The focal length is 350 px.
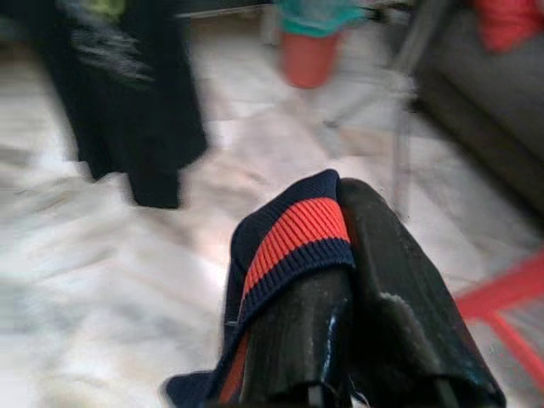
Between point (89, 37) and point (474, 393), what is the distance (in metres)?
0.564

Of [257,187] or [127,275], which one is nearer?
[127,275]

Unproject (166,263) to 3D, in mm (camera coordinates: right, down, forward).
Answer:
(-258, 154, 841)

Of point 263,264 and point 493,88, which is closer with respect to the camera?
point 263,264

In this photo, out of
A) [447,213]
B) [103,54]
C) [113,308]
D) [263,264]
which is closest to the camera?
[263,264]

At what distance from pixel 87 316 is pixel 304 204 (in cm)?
85.0

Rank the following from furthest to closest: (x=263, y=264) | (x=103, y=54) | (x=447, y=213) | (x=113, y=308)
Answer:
(x=447, y=213) → (x=113, y=308) → (x=103, y=54) → (x=263, y=264)

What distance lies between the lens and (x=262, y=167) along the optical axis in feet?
3.434

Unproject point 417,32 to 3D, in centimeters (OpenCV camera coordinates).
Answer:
(31.8, -36.7, 74.9)

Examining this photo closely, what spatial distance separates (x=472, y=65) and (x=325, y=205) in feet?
3.493

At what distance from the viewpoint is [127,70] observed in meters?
0.485

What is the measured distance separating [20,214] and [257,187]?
62.0cm

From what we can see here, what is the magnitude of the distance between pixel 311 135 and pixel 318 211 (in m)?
1.115

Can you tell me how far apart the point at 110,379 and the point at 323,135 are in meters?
0.894

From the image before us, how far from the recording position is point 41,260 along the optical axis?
0.825 m

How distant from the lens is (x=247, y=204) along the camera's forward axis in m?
0.959

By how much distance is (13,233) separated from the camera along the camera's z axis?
855 millimetres

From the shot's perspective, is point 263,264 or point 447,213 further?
point 447,213

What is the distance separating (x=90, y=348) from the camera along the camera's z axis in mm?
728

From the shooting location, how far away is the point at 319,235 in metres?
0.062

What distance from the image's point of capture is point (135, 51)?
0.456m

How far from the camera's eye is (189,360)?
725 mm

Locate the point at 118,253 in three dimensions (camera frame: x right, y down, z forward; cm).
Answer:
(-37.7, 13.0, 84.6)
